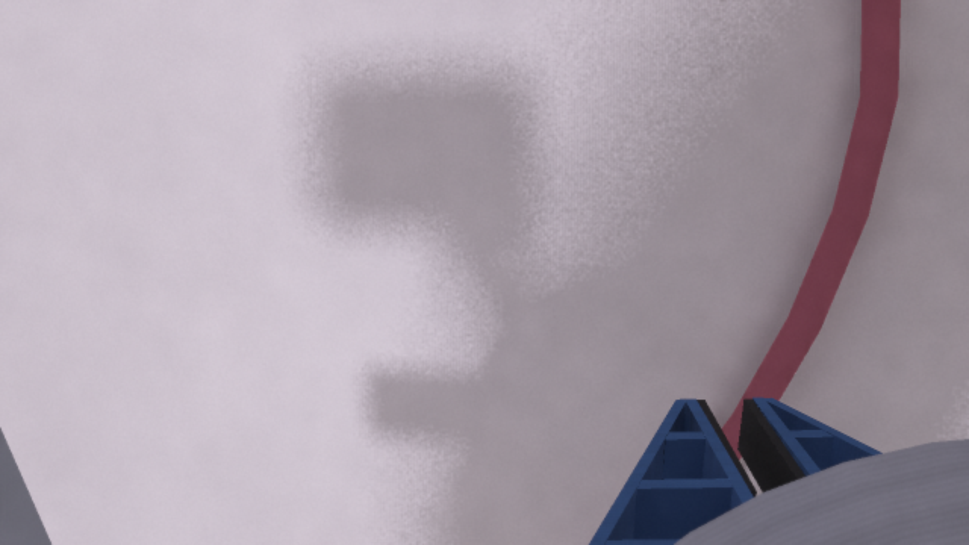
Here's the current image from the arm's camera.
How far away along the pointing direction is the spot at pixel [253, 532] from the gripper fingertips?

50 mm

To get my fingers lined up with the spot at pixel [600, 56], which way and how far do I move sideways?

Left by 14 mm

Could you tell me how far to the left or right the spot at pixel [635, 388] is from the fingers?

Left by 5 mm

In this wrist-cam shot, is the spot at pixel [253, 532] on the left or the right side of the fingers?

Left

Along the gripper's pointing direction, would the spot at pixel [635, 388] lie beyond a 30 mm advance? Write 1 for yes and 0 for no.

1

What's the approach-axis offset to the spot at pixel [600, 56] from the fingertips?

63 mm

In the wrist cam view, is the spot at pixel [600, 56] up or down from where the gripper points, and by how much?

Up by 56 mm

